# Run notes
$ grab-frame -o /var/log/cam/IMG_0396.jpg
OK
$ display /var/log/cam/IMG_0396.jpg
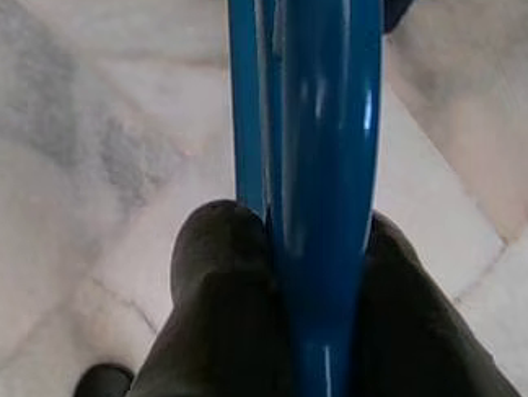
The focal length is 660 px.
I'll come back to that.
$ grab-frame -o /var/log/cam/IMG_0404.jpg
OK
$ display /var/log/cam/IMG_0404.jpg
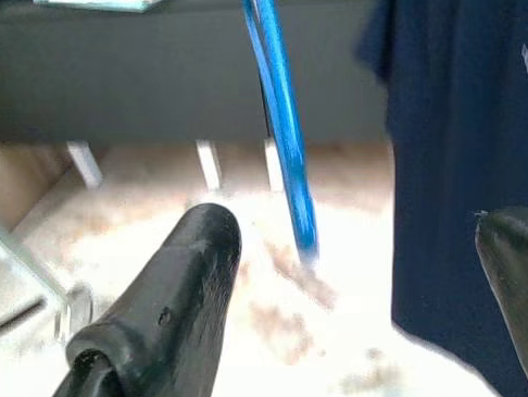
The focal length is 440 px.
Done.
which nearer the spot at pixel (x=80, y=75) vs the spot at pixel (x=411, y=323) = The spot at pixel (x=411, y=323)
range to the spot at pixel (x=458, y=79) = 37.4 cm
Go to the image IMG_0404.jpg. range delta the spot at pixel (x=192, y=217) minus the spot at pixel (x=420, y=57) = -31.1 cm
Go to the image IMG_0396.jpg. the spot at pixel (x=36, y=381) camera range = 62.3 cm
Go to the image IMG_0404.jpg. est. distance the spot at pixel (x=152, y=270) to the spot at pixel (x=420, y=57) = 39.9 cm
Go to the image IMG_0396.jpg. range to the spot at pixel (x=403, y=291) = 7.1 cm
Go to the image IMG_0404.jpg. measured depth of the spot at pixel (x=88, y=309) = 99.9 cm
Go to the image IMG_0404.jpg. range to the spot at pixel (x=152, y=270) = 7.2 cm
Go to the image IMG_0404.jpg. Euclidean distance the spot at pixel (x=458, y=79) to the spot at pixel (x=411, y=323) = 41.7 cm
